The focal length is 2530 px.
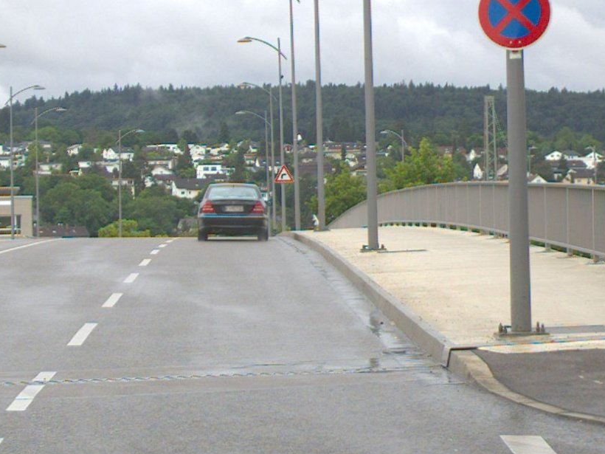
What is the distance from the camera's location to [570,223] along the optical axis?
121 feet

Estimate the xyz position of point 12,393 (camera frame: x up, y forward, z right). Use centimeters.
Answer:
(-117, 1777, -204)

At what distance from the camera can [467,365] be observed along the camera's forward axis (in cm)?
1956

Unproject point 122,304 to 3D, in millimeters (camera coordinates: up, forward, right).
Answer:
(-892, 29288, -2087)

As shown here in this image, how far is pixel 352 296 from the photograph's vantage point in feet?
101

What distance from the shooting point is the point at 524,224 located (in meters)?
43.0

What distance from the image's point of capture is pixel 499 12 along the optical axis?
65.9 feet

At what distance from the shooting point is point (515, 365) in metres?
18.4

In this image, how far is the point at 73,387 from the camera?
18.5 meters

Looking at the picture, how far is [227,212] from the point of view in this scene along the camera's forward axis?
195ft

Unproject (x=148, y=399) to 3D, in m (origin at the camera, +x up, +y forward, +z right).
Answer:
(-1.17, 17.23, -1.05)

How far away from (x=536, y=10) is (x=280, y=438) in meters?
6.04

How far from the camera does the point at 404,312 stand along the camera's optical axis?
88.3 ft
